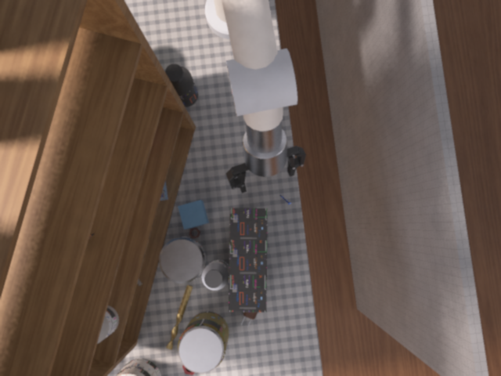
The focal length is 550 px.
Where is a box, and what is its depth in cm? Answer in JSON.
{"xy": [247, 260], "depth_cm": 82.6}
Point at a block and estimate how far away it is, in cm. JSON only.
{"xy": [193, 215], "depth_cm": 100.8}
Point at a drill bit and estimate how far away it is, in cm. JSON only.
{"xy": [180, 315], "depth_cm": 103.1}
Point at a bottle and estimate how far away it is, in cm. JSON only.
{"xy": [216, 275], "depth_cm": 90.6}
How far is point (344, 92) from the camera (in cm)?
170.0
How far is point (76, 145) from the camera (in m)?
0.54
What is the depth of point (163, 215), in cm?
104.3
